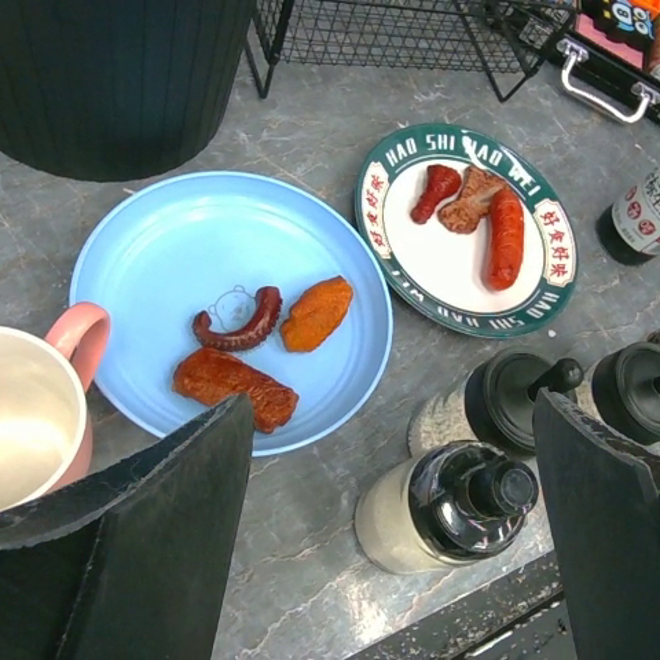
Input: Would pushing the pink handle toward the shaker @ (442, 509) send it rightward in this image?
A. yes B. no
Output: A
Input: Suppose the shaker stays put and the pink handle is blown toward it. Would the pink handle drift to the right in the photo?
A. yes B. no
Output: A
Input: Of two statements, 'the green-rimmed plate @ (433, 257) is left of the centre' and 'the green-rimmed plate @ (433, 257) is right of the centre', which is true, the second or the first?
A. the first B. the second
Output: B
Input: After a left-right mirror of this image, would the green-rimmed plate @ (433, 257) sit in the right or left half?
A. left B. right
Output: A
